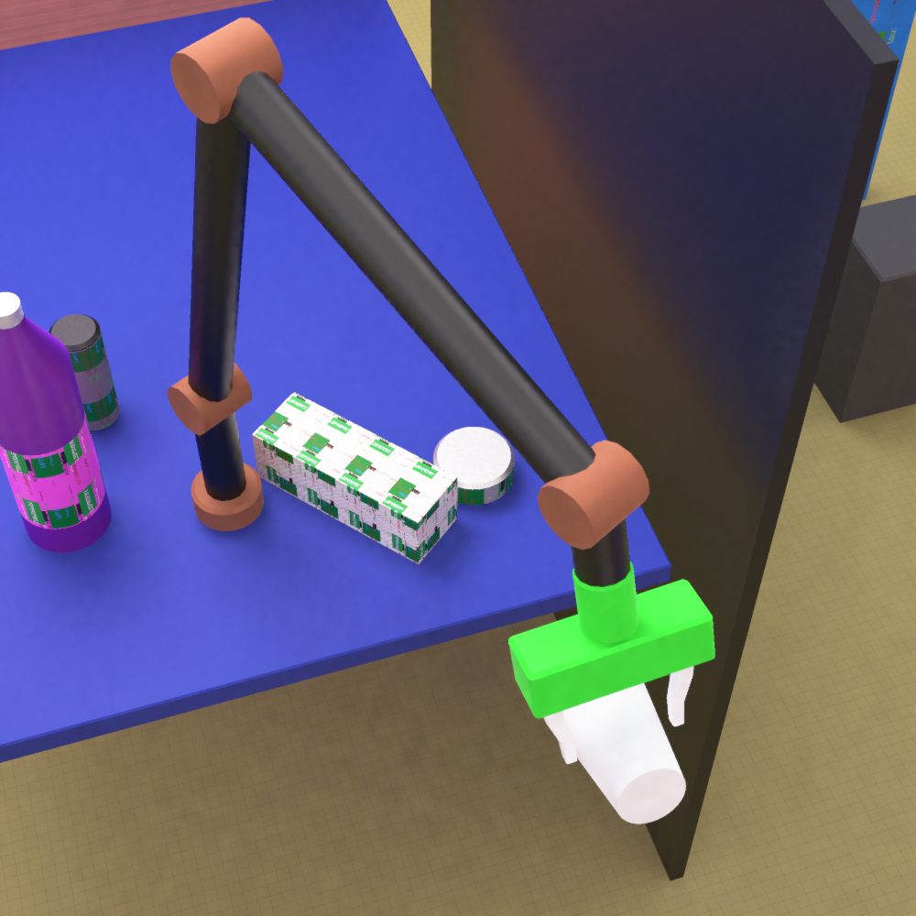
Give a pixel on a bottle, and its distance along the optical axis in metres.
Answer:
(47, 437), 1.466 metres

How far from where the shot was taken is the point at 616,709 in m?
1.27

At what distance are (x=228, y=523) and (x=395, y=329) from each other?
1.098ft

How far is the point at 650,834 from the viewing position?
88.33 inches

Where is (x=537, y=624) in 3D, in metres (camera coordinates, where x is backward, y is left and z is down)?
(-2.477, -0.125, 0.262)

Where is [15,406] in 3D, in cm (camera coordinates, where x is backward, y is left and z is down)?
(-142.5, 40.2, -4.7)

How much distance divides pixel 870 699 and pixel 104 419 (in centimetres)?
129.5

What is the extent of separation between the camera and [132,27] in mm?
2170

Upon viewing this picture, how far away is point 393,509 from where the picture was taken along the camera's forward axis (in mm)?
1547

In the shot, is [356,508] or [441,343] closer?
[441,343]

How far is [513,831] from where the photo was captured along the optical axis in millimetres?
2252

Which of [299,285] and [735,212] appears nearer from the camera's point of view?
[735,212]

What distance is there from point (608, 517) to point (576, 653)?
0.439 feet

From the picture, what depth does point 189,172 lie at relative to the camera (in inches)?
77.75

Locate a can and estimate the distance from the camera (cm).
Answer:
[90, 368], 162.6 cm

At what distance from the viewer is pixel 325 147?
3.669 feet

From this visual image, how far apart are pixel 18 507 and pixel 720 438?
713 millimetres

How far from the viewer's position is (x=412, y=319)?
1.11 meters

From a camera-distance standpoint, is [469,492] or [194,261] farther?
[469,492]
